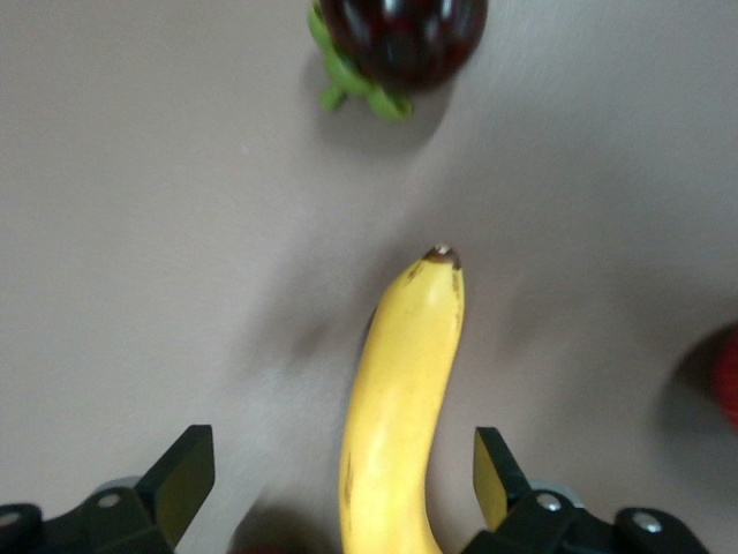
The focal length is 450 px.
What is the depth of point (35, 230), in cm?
21.4
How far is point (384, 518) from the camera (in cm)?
17.8
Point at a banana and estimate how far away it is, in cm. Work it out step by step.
Pixel: (404, 392)
Edge pixels: (352, 395), (440, 404)
Size in the image = sqrt((440 - 352)**2 + (404 - 395)**2) = 88 px
Actual size ~ 3.6 cm
Distance from the camera = focal length * actual size / size in the image = 450 * 3.6 / 88 = 18.4 cm
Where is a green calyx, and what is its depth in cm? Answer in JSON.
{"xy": [349, 76], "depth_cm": 16.7}
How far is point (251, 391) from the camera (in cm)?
21.6
